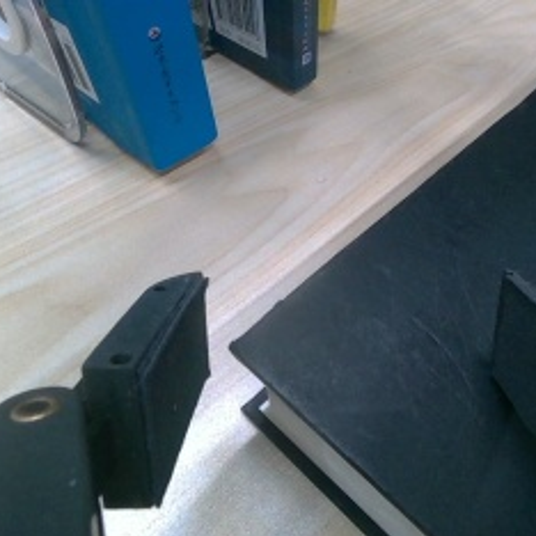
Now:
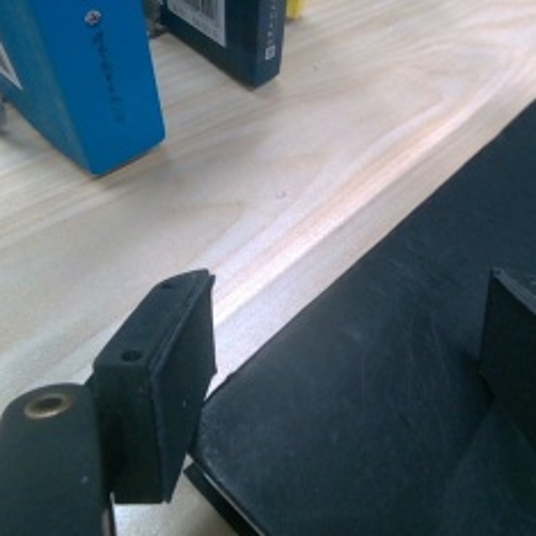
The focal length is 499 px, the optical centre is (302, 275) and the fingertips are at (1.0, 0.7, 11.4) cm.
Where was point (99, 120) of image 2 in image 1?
[162, 121]
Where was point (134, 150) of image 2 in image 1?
[191, 147]
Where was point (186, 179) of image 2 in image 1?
[237, 172]
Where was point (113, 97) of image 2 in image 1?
[172, 100]
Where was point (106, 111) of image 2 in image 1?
[167, 113]
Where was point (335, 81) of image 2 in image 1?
[368, 81]
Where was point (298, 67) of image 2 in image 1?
[334, 72]
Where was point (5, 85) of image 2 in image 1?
[87, 103]
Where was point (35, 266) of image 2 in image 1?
[113, 248]
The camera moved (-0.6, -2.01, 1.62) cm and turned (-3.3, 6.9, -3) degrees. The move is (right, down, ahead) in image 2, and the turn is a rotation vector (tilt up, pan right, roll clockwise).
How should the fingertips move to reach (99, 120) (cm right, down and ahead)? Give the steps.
In image 1: (162, 121)
Lens distortion: small
Without the rotation = (162, 121) rotated by (3.3, -6.9, 3) degrees = (101, 72)
Disparity in y = 72 - 120 = -48 px
Pixels from centre = 72 - 275 = -203 px
Depth = (focal length * move down - pixels from centre * move ahead) / disparity = (499 * (-2.01) - (-203) * 1.62) / (-48) = (-1002.99 - (-328.86)) / (-48) = -674.13 / (-48) = 14.0 cm
Right of the camera = (x - centre x) * depth / focal length = (99 - 302) * 14.0 / 499 = -5.7 cm
Down from the camera = (y - centre y) * depth / focal length = (120 - 275) * 14.0 / 499 = -4.3 cm
From the fingertips = (right, down, depth) - fingertips = (-5.7, -4.3, 14.0) - (1.0, 0.7, 11.4) = (-6.7, -5.0, 2.6) cm
Would the fingertips close on that exact spot? no
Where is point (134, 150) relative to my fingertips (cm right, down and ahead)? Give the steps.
In image 1: (191, 147)
Lens distortion: small
Without the rotation = (191, 147) rotated by (3.3, -6.9, 3) degrees = (131, 103)
Disparity in y = 103 - 150 = -47 px
Pixels from centre = 103 - 275 = -172 px
Depth = (focal length * move down - pixels from centre * move ahead) / disparity = (499 * (-2.01) - (-172) * 1.62) / (-47) = (-1002.99 - (-278.64)) / (-47) = -724.35 / (-47) = 15.4 cm
Right of the camera = (x - centre x) * depth / focal length = (134 - 302) * 15.4 / 499 = -5.2 cm
Down from the camera = (y - centre y) * depth / focal length = (150 - 275) * 15.4 / 499 = -3.9 cm
From the fingertips = (right, down, depth) - fingertips = (-5.2, -3.9, 15.4) - (1.0, 0.7, 11.4) = (-6.2, -4.6, 4.0) cm
Would the fingertips close on that exact spot? no
